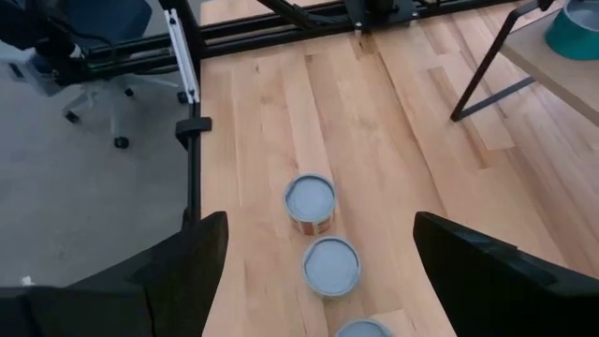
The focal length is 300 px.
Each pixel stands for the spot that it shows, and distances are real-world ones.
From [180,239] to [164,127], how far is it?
1700mm

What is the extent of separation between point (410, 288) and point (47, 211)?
5.617 ft

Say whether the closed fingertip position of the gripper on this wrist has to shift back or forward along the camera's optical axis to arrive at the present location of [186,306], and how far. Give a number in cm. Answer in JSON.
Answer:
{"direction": "back", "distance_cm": 3.5}

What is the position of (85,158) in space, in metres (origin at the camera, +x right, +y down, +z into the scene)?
(-1.101, -0.063, 1.566)

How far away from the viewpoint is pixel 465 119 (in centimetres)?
47.1

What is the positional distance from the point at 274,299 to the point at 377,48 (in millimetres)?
464

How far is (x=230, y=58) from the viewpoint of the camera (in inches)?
22.92

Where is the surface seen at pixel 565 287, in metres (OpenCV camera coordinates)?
(0.052, 0.023, 0.058)

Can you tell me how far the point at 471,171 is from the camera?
1.406ft

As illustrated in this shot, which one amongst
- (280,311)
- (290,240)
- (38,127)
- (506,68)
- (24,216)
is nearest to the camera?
(280,311)

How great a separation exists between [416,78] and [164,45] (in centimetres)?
48.5

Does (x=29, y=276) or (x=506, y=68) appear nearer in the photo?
(x=506, y=68)

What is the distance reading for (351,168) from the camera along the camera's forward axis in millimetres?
446

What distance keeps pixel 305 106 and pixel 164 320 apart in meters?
0.47

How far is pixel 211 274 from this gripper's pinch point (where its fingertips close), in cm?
4.3

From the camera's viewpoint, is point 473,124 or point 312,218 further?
point 473,124

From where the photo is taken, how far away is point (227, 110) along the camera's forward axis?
20.47 inches

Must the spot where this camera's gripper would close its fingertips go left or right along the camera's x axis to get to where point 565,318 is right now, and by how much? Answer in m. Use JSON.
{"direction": "right", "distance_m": 0.038}

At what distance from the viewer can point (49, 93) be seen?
1290 millimetres

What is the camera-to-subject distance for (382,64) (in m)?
0.54

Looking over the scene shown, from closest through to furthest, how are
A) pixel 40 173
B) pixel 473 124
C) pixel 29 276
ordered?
pixel 473 124
pixel 29 276
pixel 40 173

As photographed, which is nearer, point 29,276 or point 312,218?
point 312,218

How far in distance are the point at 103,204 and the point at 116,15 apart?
0.88 metres

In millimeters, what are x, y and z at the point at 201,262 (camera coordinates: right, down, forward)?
(-26, 25, 81)

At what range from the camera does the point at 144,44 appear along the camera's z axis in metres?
0.59

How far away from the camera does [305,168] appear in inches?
17.85

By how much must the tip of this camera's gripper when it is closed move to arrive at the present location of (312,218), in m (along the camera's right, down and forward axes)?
(0.007, 0.039, 0.254)
